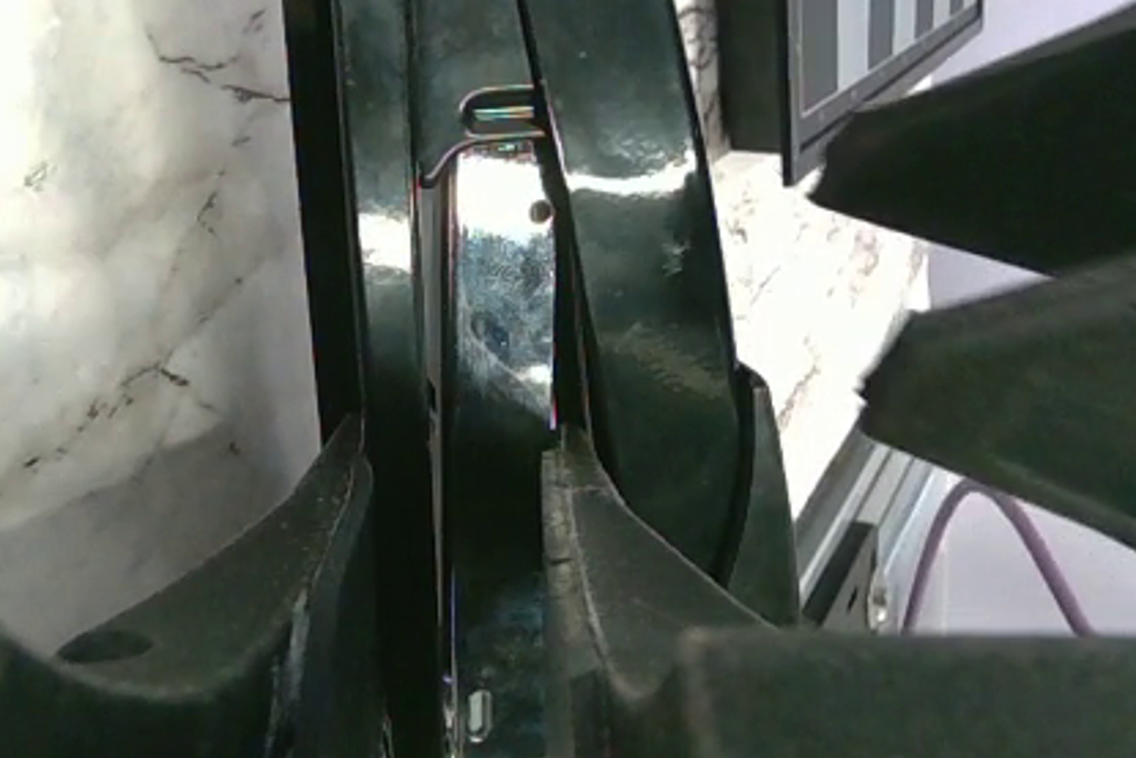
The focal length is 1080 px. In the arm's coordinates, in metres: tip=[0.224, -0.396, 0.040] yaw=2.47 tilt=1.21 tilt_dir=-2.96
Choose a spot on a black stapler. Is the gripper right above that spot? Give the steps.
Black stapler: at (537, 108)
Where the gripper would land: (470, 446)
Error right in the picture: about -0.016 m (measured in the arm's xy plane; from this camera angle, the point appears right of the landing spot)
Error up in the picture: about 0.044 m
Picture right, in the arm's axes = (cos(yaw), sin(yaw)) = (cos(2.47), sin(2.47)) = (-0.783, 0.622)
Picture up, in the arm's axes = (-sin(yaw), cos(yaw)) = (-0.622, -0.783)
Move = error right * picture right + error up * picture up = -0.016 * (-0.783, 0.622) + 0.044 * (-0.622, -0.783) = (-0.015, -0.044) m
Goal = tip + move = (0.224, -0.396) + (-0.015, -0.044) = (0.209, -0.440) m
Distance to move = sqrt((-0.015)^2 + (-0.044)^2) = 0.046 m
Lined up (within 0.02 m)? 0.046 >= 0.02, so no
